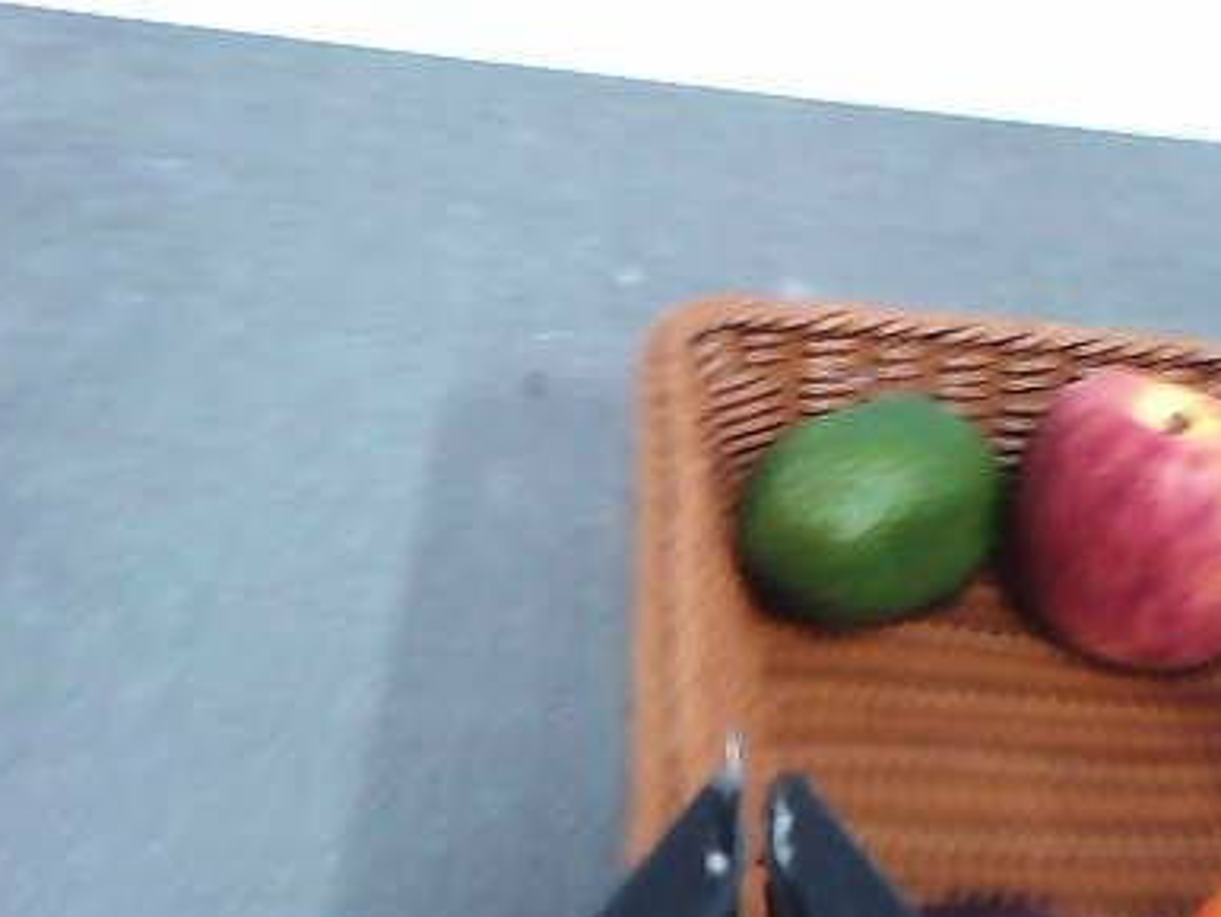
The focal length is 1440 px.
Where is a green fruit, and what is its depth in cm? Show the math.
Pixel: (876, 509)
Edges: (737, 510), (1000, 510)
Span in pixels = 1000 − 737 = 263 px
Real span ≈ 6.9 cm
Distance = focal length × real span ÷ span in pixels = 1440 × 6.9 ÷ 263 = 37.8 cm
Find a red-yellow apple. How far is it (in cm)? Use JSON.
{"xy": [1162, 521], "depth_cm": 34.6}
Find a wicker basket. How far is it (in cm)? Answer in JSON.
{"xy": [981, 734], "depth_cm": 35.9}
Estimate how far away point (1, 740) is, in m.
0.332
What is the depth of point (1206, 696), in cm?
38.1
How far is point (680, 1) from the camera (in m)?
0.693
